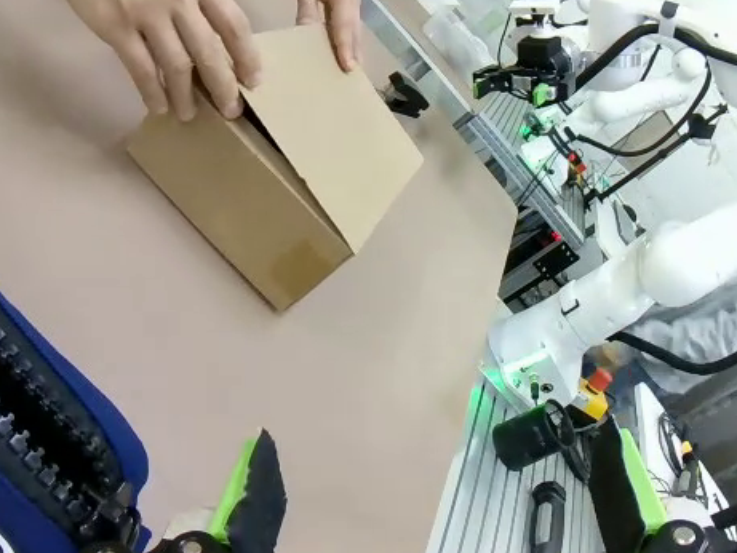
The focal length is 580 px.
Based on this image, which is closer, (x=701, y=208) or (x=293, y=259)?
(x=293, y=259)

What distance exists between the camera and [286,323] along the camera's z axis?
45.5cm

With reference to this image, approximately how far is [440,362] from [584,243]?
153.8 centimetres

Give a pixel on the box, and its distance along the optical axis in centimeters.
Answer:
[286,157], 39.0 centimeters

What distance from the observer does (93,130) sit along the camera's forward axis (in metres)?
0.404

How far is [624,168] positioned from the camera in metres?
2.504

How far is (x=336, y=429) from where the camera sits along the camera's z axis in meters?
0.434

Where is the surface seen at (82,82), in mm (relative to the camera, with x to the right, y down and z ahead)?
(-237, -158, 418)

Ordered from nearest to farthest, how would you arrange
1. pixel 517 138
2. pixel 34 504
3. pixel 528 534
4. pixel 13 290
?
1. pixel 34 504
2. pixel 13 290
3. pixel 528 534
4. pixel 517 138

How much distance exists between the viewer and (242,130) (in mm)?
384

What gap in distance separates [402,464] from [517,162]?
154.0 cm

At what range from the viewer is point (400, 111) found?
2.860 feet

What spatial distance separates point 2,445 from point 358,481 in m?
0.296

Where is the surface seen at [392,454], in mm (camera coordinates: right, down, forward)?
(19, 147, 462)

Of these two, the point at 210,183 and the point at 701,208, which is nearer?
the point at 210,183

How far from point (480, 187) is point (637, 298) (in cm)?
31.5

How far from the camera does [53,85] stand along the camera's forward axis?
0.391 meters

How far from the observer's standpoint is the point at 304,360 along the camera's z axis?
1.474 ft
